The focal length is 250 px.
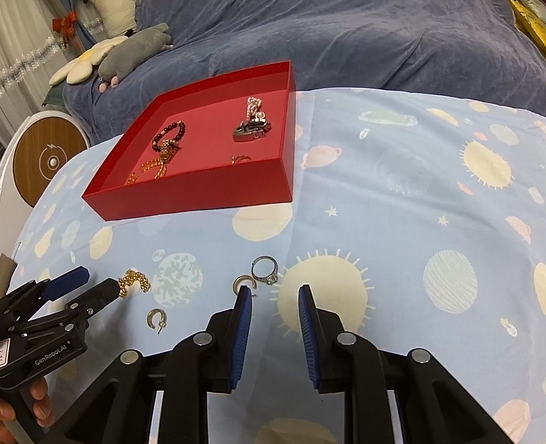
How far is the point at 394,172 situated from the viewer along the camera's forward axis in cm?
20.0

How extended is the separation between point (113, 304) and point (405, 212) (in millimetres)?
268

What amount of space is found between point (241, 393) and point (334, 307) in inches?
3.26

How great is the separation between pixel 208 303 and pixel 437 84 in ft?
2.751

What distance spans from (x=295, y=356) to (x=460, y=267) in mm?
132

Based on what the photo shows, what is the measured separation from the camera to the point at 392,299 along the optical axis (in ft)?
0.467

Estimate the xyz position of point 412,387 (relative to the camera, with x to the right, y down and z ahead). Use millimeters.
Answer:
(43, 51, 54)

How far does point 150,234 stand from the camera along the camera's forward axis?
22.7cm

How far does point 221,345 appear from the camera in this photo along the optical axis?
0.078 meters

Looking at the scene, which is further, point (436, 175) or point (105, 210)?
point (105, 210)

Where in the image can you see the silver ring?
[265, 269]

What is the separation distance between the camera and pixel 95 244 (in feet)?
0.798

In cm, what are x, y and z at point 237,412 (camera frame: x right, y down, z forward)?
(-2.3, 11.9, 12.0)

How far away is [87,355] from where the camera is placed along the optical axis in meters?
0.158

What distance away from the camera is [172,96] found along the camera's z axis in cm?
36.1

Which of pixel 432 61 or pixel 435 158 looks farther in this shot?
pixel 432 61

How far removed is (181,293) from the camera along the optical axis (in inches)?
7.13

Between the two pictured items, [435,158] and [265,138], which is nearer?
[435,158]
